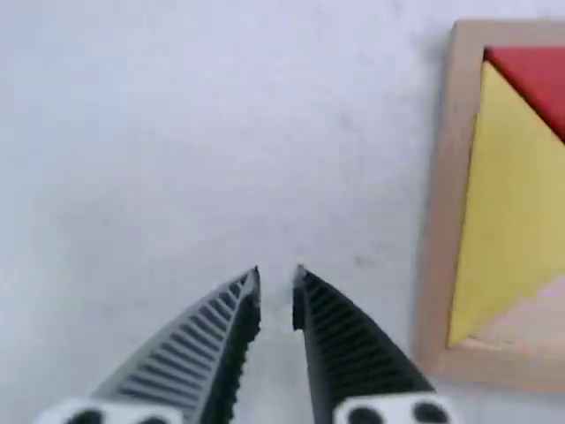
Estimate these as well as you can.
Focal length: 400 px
the spot at pixel [192, 234] depth estimate = 16.2 centimeters.
the spot at pixel [192, 234]–the spot at pixel [363, 26] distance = 10.3 centimeters.
the spot at pixel [524, 344] to the spot at pixel [273, 305] straight line = 8.8 centimeters.
straight-line distance the spot at pixel [351, 71] to the spot at pixel [50, 326] = 16.5 centimeters.
the spot at pixel [50, 326] distance to camera = 17.5 centimeters.
the spot at pixel [289, 97] distance from lens = 15.4 centimeters.
the spot at pixel [524, 344] distance to camera = 13.4 centimeters.
the spot at pixel [363, 26] distance from viewpoint = 14.8 centimeters.
